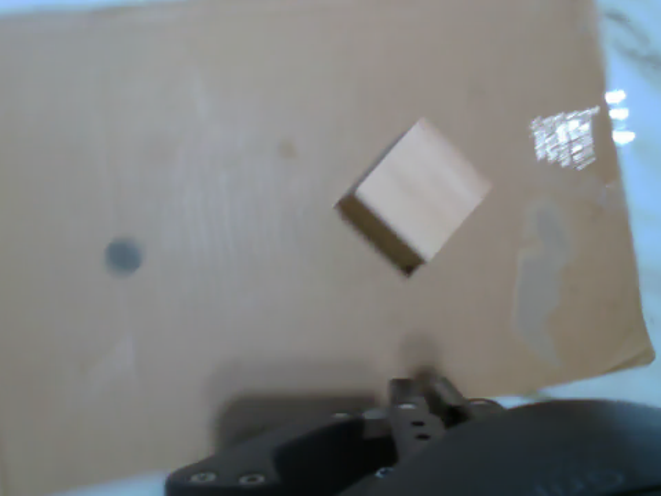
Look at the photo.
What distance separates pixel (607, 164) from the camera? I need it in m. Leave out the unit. 0.453
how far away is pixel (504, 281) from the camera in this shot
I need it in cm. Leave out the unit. 43.3
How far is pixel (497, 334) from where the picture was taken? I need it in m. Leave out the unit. 0.430
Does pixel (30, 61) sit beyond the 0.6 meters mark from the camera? No.
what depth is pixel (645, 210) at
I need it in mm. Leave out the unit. 460
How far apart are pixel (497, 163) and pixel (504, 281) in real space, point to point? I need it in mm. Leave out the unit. 82
